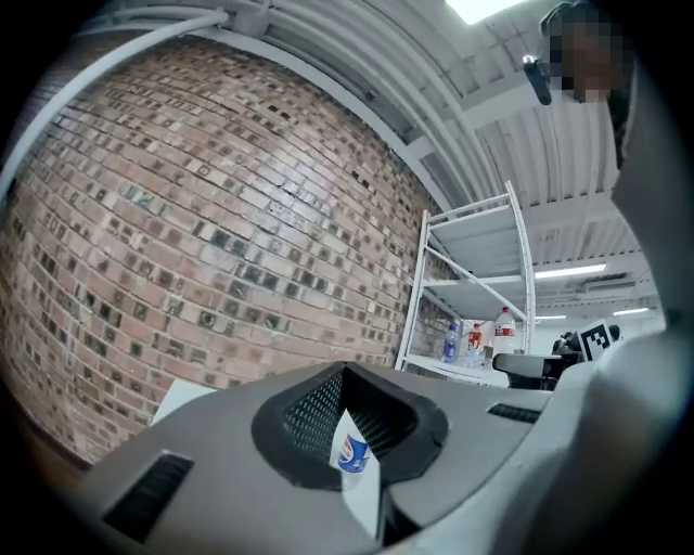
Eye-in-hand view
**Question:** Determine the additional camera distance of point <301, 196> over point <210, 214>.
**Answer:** Something like 19.0 centimetres.

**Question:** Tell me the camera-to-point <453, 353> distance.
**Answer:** Depth: 74.4 centimetres.

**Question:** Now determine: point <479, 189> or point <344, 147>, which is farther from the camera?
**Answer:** I'd go with point <479, 189>.

